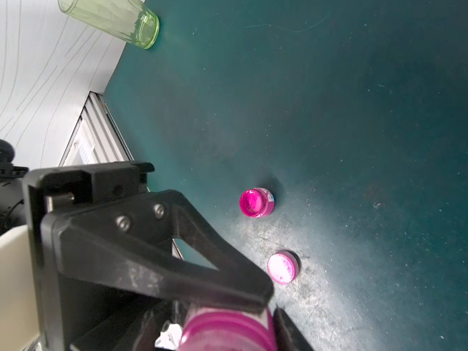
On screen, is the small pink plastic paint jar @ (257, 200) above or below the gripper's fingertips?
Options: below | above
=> above
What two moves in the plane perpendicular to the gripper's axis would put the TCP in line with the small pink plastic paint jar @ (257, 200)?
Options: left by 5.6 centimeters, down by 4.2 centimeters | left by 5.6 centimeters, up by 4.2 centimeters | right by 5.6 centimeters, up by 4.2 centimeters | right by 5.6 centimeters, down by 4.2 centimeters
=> right by 5.6 centimeters, down by 4.2 centimeters
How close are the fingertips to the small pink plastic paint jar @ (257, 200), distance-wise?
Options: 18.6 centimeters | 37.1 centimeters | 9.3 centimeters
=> 18.6 centimeters
